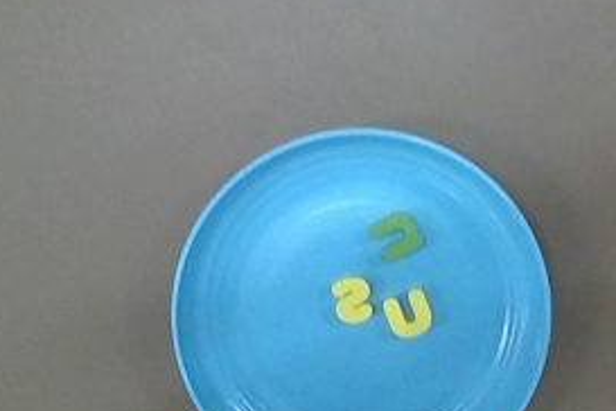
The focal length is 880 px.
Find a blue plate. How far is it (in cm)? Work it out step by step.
Location: (364, 299)
Endpoints: (172, 313), (549, 313)
Size in pixels = 549 - 172 = 377 px
Real size ≈ 19.7 cm
Depth = focal length × real size / size in pixels = 880 × 19.7 / 377 = 46.0 cm
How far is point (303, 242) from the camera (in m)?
0.469
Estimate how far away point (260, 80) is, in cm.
46.5
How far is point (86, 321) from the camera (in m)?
0.473
